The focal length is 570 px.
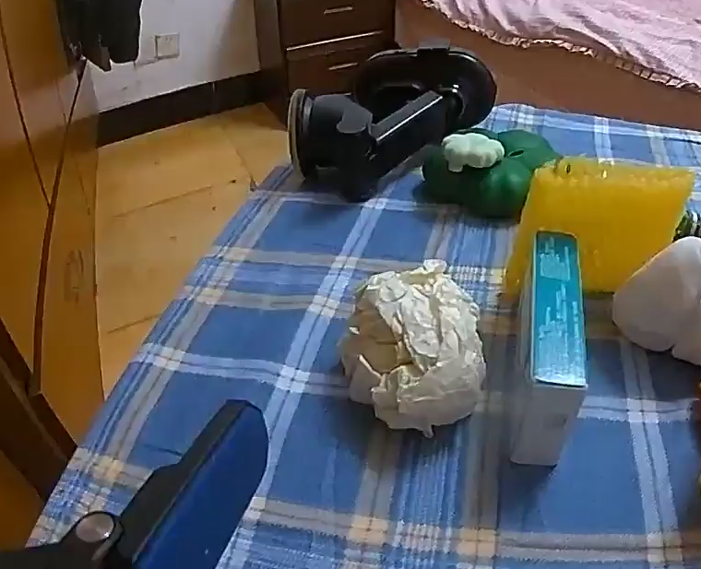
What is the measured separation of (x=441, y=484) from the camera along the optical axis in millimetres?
202

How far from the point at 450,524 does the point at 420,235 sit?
0.183m

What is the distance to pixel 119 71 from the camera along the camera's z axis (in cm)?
181.4

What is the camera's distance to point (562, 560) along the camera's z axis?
16.8cm

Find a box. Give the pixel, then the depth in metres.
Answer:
[548,347], 0.184 metres

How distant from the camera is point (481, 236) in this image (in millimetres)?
323

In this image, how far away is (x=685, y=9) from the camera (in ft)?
3.996

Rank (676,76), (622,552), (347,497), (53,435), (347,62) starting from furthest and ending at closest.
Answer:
(347,62) → (676,76) → (53,435) → (347,497) → (622,552)

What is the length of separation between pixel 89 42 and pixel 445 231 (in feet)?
4.737

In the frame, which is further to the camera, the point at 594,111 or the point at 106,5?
the point at 106,5

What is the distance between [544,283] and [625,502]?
91 mm

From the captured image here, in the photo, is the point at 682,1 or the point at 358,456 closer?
the point at 358,456

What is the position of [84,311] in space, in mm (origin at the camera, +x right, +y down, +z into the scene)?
(-514, 56, 1001)

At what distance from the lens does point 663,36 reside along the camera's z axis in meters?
0.950

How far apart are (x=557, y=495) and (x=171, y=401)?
170 mm

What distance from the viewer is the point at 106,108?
1875 mm

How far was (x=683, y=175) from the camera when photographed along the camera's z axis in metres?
0.220

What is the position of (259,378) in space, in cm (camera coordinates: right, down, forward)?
(-4.2, 4.2, 25.4)
